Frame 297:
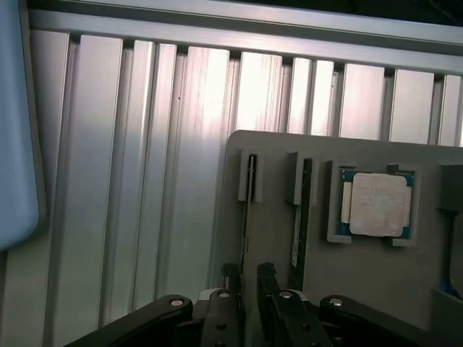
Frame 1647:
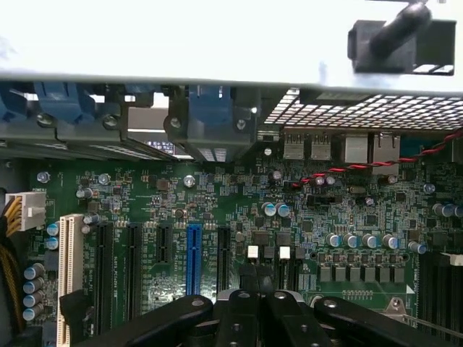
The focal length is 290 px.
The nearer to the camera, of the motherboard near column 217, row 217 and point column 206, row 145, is point column 206, row 145.
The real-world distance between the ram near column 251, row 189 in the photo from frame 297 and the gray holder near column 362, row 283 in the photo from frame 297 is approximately 0.11 m.
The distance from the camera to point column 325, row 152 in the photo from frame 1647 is 0.19 m.
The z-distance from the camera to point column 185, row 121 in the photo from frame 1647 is 0.09 m.
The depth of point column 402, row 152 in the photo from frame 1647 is 0.19 m.
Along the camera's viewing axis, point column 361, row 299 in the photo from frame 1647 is 0.20 m out.
